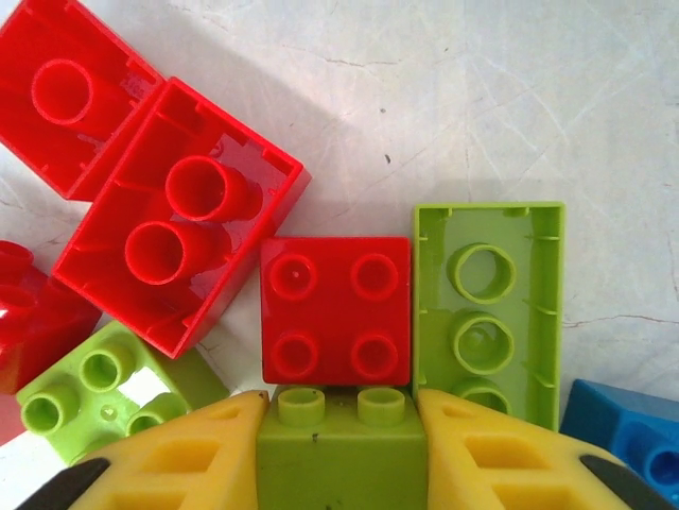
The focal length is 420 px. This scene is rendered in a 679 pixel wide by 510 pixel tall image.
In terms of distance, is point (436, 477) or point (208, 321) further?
point (208, 321)

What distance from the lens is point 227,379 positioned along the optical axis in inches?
4.29

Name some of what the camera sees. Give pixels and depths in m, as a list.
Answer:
- green brick [340, 436]: 0.074 m
- red square [335, 308]: 0.084 m

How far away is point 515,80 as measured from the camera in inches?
3.97

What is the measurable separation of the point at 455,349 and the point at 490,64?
0.228ft

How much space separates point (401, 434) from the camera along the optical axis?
0.245ft

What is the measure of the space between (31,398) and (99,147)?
0.06 metres

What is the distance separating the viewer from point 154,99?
8.2cm

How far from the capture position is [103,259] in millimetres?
88

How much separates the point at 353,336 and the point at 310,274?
0.60 inches

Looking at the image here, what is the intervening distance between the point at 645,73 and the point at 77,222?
146 millimetres

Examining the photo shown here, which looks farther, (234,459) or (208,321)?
(208,321)

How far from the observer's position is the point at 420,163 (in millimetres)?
103

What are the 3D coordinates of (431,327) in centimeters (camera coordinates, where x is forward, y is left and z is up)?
(10.4, -2.4, -1.8)

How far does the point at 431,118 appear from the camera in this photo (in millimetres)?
102

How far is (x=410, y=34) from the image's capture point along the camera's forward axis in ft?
0.33

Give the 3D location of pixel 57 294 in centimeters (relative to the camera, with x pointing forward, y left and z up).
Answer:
(9.6, 6.4, -0.9)
